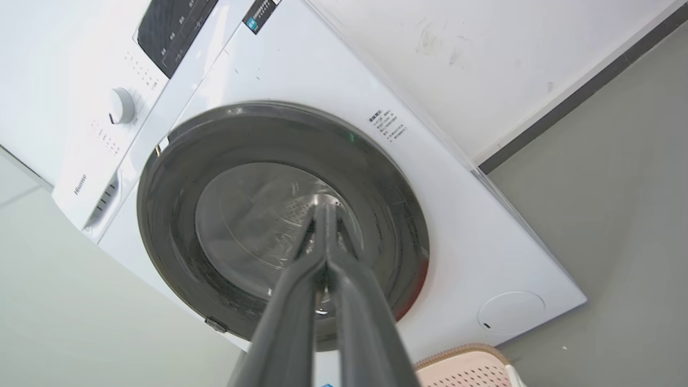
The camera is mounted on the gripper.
Input: What's the depth to the point at (57, 102), in millimeters?
Output: approx. 1033 mm
Input: Which lies at the greater depth: the point near (237, 226) or the point at (155, 10)?
Output: the point near (237, 226)
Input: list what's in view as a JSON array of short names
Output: ["washing machine", "gripper", "basket", "floor", "wall"]
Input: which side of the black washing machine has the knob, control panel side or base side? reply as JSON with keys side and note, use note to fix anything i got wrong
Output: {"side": "control panel side", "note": "the machine body is white, not black"}
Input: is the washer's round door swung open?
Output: No, it looks shut.
